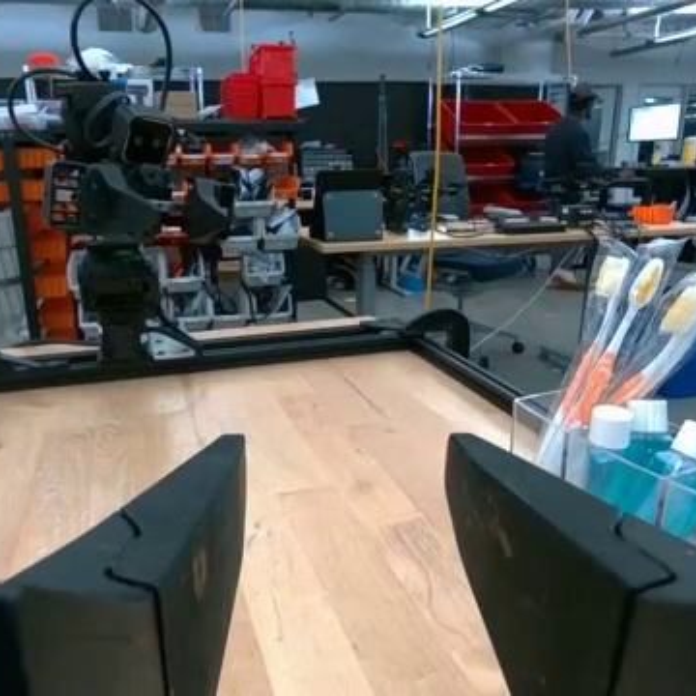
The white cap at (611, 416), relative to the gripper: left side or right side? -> Should be right.
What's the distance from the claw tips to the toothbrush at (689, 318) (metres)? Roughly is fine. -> I estimate 0.34 m.
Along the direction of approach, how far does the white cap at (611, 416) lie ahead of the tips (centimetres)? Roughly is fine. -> 24 cm forward.
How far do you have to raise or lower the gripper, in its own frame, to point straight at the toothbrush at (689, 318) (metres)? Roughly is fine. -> You'd move 0.05 m down.
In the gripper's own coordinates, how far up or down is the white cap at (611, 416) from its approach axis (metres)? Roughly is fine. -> You'd move 0.11 m down.
